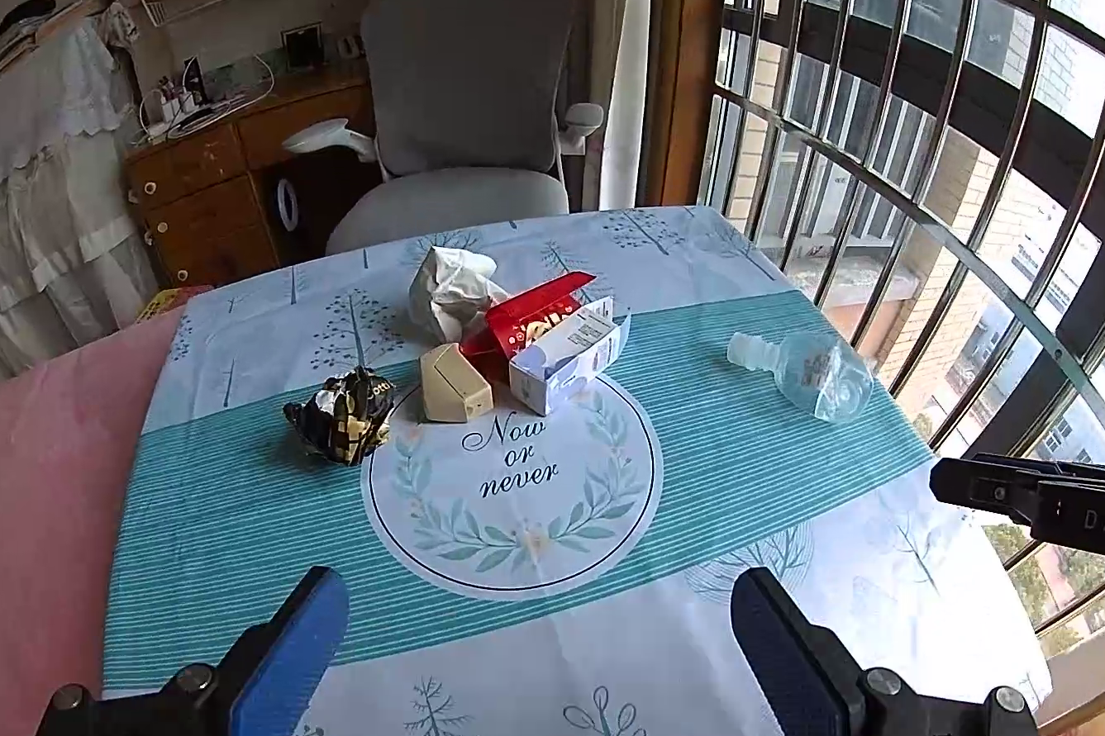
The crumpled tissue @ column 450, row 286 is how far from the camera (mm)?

Its depth is about 378 mm.

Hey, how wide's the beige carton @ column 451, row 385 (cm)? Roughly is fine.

5 cm

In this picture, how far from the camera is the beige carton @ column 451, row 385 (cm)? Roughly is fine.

Looks like 35 cm.

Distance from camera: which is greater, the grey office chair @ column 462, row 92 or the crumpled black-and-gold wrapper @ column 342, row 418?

The grey office chair, it's more distant.

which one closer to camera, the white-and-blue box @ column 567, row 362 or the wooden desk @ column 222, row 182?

The white-and-blue box is closer to the camera.

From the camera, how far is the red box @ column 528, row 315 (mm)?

Estimated at 359 mm.

